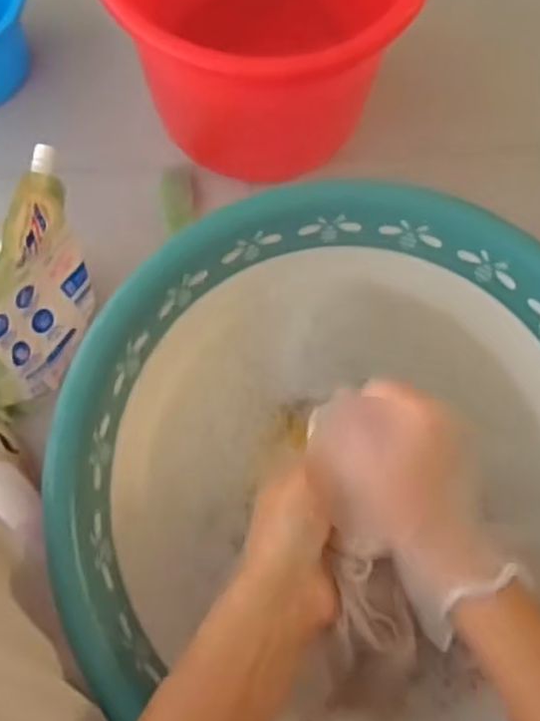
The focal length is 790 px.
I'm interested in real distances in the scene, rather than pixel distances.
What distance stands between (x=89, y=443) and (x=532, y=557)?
30.0 centimetres

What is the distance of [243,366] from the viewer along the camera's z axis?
23.21 inches

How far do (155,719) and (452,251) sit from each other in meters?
0.333

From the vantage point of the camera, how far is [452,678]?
538 millimetres

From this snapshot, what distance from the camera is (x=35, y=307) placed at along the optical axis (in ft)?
2.469

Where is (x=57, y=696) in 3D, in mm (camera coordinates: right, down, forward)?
(-106, 163, 433)

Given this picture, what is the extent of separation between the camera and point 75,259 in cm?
77.4

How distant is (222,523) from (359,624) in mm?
131

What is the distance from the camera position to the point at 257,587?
0.427m

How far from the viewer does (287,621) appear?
0.429 metres

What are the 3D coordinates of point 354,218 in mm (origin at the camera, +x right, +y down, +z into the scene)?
(58, -100, 541)

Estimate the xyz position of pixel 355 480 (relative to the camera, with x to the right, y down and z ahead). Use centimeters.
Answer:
(4.7, 6.2, 45.6)

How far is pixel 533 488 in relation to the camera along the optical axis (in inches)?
22.40

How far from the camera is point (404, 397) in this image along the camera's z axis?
45.3 centimetres

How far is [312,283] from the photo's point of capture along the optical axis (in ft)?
2.001
